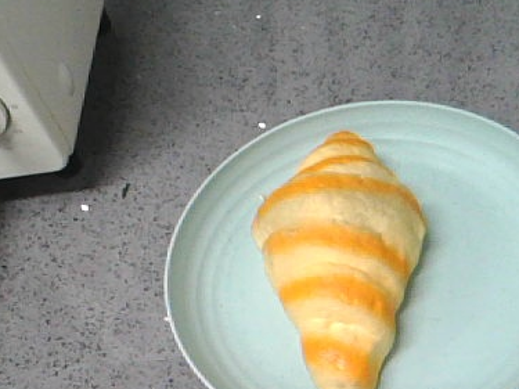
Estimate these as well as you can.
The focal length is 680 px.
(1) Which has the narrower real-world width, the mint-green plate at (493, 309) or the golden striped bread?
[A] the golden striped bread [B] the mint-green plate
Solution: [A]
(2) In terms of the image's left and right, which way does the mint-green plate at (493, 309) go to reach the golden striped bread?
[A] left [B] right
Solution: [A]
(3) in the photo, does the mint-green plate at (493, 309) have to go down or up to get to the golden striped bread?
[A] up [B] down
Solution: [A]
